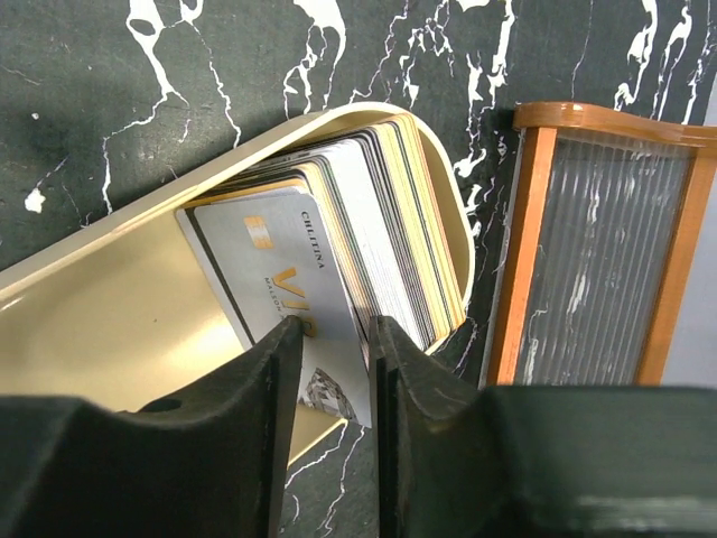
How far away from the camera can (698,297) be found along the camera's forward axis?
33.3cm

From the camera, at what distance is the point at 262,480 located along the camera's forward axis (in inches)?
3.00

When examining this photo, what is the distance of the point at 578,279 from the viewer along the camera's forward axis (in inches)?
11.46

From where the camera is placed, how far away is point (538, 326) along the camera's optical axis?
28.3 cm

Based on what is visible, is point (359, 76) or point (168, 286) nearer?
point (168, 286)

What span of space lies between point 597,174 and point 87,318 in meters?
0.283

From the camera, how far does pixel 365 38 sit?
180 mm

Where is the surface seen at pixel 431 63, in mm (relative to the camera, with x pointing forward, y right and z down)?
(199, 33, -95)

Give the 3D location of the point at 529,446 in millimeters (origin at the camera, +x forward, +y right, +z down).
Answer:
(32, 12, 13)

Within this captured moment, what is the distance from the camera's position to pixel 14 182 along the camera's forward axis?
0.441 ft

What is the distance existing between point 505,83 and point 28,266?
217 mm

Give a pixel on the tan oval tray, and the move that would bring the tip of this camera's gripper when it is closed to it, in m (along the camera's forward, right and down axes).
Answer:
[123, 308], offset (0.006, -0.075, -0.004)

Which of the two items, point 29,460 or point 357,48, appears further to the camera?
point 357,48

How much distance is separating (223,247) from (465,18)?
0.154 meters

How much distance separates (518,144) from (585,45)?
0.237 feet

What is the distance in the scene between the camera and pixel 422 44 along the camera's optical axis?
19.4 cm

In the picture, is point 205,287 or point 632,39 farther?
point 632,39

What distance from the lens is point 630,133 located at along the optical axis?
21.7 cm
